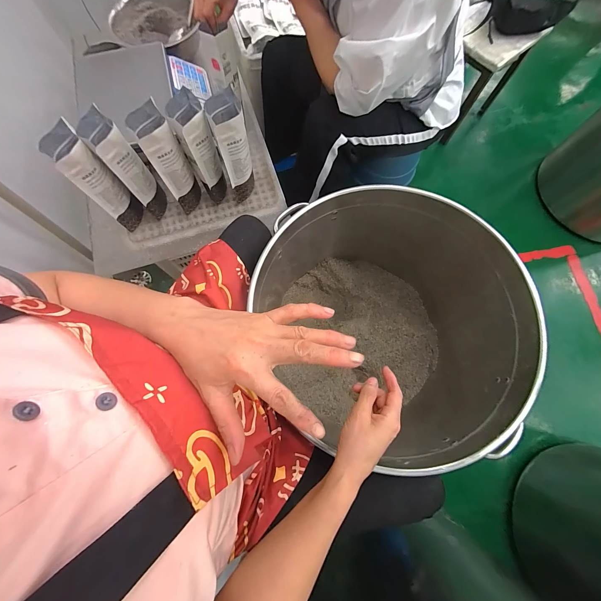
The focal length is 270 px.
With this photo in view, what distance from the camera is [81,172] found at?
472 mm

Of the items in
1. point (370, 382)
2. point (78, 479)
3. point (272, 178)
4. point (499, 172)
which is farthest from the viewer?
point (499, 172)

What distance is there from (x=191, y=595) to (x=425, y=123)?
2.978 feet

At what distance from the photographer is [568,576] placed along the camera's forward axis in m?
0.62

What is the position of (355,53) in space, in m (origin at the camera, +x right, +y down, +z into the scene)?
(0.096, -0.437, 0.470)

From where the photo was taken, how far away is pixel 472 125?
1.17 meters

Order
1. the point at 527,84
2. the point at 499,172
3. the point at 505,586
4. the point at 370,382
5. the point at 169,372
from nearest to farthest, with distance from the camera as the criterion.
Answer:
the point at 169,372
the point at 370,382
the point at 505,586
the point at 499,172
the point at 527,84

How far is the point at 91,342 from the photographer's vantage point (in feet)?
0.64

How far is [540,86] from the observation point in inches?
51.83

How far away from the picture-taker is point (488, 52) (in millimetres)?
827

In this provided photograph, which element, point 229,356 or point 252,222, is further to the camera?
point 252,222

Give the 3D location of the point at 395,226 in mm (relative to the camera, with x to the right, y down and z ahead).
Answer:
(228, -178, 647)

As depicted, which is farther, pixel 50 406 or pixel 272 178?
pixel 272 178

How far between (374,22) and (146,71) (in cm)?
58.3

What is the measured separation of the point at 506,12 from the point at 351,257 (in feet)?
2.77

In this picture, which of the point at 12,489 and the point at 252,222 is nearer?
the point at 12,489

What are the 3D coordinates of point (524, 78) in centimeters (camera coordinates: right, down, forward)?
(111.2, -110.7, 133.7)

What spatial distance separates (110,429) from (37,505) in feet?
0.15

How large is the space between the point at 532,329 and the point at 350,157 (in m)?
0.56

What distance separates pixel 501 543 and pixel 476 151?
134.9 centimetres

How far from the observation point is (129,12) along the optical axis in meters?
0.73

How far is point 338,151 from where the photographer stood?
655 millimetres

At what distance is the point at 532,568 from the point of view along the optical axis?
674 millimetres
